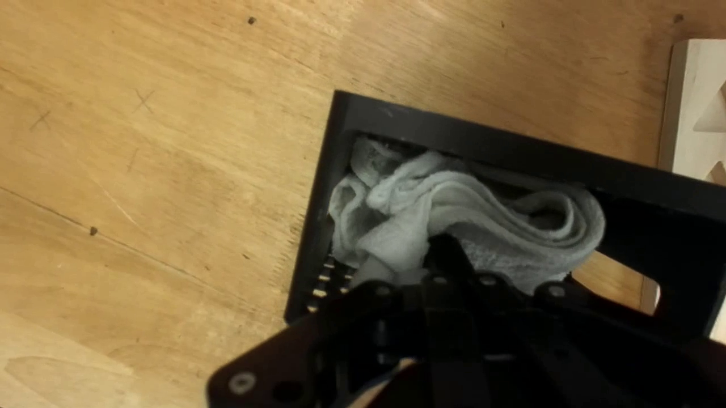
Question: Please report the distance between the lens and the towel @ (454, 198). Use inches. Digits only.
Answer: 6.3

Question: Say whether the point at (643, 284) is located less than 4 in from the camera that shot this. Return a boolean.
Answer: false

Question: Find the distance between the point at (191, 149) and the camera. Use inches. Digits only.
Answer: 10.3

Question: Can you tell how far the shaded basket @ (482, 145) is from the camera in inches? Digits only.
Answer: 4.9

